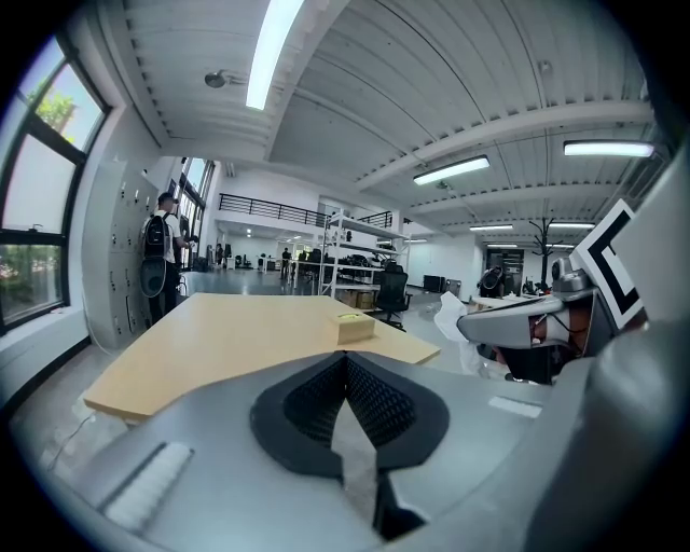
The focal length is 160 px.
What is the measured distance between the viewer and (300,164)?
2.593 metres

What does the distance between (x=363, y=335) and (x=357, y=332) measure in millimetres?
36

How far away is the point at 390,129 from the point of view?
1.677 metres

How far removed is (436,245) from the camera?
5312 mm

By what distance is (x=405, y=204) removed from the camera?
4061 mm

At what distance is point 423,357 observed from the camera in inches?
18.41

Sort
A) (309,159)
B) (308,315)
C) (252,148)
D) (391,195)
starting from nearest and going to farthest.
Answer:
(308,315), (252,148), (309,159), (391,195)

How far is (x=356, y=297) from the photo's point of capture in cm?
302.6

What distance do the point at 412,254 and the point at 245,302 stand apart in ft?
19.179

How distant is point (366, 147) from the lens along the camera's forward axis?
2112mm

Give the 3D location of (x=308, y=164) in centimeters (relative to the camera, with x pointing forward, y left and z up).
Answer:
(267.9, 65.1, 204.9)

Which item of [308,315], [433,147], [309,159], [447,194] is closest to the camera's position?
[308,315]

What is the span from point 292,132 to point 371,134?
1.113 metres

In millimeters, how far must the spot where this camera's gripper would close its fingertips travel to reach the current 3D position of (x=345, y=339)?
469

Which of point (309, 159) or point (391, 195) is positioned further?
point (391, 195)

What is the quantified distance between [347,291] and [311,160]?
2.505 m

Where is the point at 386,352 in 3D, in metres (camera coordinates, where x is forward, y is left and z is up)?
(0.497, -0.141, -0.259)

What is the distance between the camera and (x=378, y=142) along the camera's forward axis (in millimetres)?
1977

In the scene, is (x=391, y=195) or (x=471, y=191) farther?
(x=391, y=195)

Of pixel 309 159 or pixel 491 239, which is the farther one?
pixel 491 239

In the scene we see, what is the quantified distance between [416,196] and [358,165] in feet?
5.671

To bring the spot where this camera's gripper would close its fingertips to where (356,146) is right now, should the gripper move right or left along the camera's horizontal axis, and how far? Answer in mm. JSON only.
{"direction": "right", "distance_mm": 185}

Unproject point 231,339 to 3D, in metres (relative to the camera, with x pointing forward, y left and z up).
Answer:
(0.457, 0.374, -0.218)

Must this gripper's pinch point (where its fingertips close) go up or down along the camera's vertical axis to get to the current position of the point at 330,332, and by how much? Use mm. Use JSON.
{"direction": "down", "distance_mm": 169}

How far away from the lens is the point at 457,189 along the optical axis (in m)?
2.766

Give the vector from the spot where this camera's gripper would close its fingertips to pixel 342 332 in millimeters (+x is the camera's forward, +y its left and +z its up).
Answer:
(425, 13, -148)

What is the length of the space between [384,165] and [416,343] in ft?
9.728
